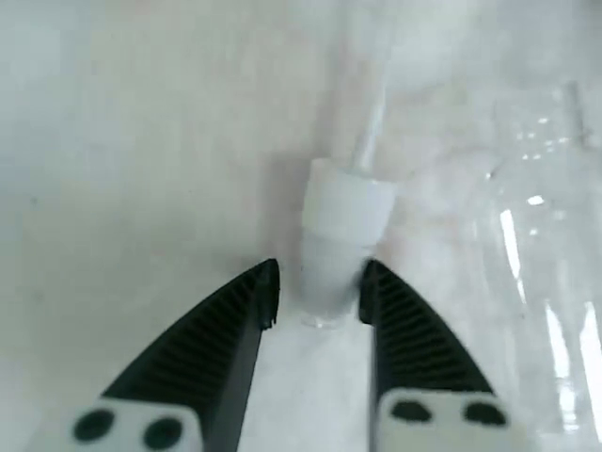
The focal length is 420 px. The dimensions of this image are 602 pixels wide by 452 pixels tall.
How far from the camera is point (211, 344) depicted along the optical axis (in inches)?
3.91

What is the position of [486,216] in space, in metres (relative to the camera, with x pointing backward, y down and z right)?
(-0.148, -0.004, 0.061)

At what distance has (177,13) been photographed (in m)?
0.135

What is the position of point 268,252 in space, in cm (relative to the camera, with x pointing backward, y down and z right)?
(-14.6, 0.9, -1.4)

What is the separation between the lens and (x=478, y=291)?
0.152 meters

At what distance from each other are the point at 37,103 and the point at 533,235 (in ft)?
0.561

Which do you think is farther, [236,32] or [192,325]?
[236,32]

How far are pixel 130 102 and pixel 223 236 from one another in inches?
2.05

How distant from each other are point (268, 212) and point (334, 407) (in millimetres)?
74

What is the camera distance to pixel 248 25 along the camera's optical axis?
136 millimetres

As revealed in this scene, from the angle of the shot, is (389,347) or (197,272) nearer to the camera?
(389,347)

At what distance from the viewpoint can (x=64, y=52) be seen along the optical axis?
0.133 metres

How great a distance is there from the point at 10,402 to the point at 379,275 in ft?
0.437

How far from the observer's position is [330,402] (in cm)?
15.3

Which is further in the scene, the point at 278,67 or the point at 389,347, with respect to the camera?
the point at 278,67

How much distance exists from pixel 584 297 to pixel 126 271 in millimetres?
160

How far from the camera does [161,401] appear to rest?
8.2 centimetres

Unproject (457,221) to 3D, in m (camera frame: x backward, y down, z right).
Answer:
(-0.148, -0.002, 0.051)

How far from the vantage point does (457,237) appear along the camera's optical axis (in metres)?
0.149

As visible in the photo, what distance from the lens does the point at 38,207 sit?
0.138 meters
